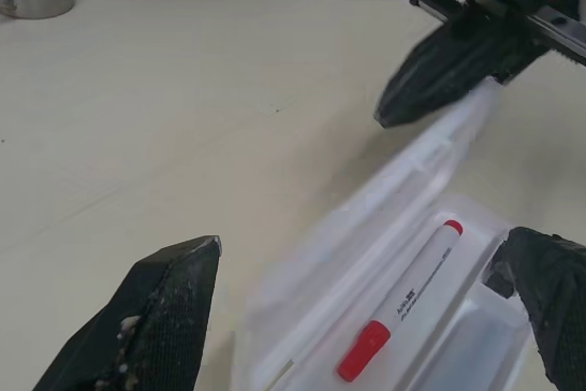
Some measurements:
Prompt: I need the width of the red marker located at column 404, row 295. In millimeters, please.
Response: 16 mm

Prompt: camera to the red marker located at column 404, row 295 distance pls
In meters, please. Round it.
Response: 0.25 m

